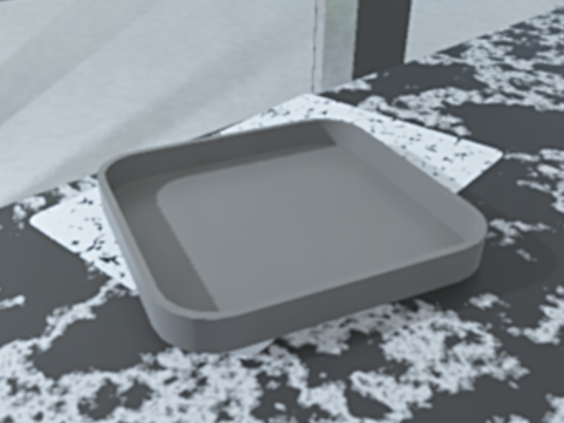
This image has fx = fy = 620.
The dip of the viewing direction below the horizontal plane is 32°.
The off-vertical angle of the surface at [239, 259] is 90°.
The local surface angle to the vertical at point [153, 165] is 1°.
